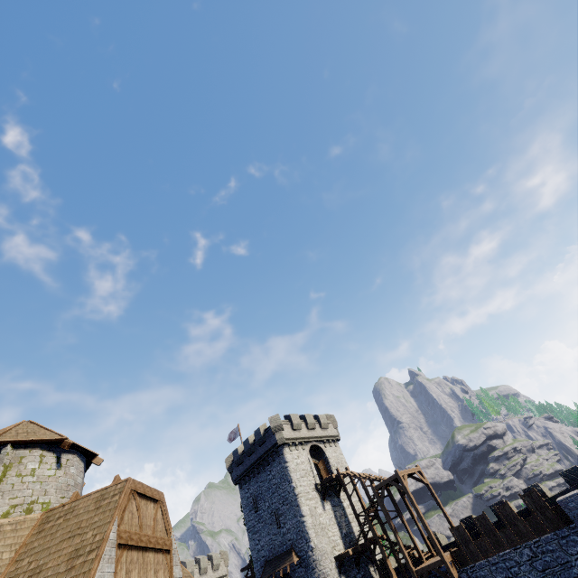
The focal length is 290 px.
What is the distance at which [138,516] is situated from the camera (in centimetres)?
1062

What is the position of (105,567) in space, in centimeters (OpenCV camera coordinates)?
(-518, 786, 815)

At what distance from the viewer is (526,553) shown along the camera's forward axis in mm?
19000

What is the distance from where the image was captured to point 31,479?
36.5 ft

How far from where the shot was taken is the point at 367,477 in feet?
95.3

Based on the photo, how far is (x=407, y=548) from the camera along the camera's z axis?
89.5ft

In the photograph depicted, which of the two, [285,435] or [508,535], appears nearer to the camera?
[508,535]

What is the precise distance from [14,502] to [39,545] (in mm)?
2525

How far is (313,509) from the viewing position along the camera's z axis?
95.2ft

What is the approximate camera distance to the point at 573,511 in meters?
17.7

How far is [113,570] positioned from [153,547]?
283 centimetres

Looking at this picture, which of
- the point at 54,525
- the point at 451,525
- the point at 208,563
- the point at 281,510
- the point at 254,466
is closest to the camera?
the point at 54,525

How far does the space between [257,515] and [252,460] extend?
17.8 ft

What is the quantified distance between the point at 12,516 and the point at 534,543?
28534mm

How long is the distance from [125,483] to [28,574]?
292 cm

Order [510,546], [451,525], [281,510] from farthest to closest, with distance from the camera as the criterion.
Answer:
[281,510], [451,525], [510,546]

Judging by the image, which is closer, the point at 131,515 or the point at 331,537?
the point at 131,515

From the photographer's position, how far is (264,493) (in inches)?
1286

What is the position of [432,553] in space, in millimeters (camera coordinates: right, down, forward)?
(12259, 22623, 24750)

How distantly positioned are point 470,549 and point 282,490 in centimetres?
1722

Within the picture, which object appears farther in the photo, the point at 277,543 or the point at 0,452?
the point at 277,543

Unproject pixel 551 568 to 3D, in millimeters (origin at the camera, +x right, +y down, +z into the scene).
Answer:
(16397, 17470, 18062)

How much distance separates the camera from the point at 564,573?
1761 cm
